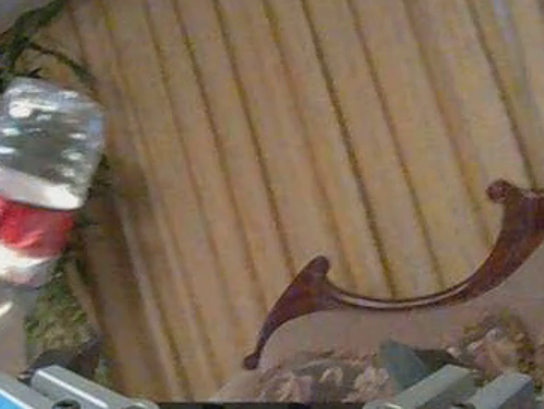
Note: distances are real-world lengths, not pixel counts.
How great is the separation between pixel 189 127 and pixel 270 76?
428 mm

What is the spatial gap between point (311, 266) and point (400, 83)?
31.49 inches

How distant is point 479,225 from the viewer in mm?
2173

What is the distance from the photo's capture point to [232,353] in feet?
8.50

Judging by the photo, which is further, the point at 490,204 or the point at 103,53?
the point at 103,53

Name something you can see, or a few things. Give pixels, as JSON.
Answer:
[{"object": "raised bottle", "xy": [21, 189]}]

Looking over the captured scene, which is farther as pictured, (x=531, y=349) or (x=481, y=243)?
(x=481, y=243)

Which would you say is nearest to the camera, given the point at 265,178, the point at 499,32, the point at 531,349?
the point at 531,349

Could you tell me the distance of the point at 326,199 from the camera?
235.9cm

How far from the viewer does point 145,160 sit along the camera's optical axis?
264.8 cm

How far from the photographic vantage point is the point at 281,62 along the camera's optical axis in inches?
92.86

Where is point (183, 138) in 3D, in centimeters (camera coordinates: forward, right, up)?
(256.6, -39.2, 29.1)

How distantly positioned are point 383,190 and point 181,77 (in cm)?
98.3

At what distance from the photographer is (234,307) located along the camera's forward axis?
2.58 m

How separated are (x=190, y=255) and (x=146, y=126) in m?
0.62

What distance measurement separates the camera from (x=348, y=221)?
7.663 ft

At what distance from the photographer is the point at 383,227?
2.29m

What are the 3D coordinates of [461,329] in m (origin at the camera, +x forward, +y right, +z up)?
(1.547, 0.480, -0.320)
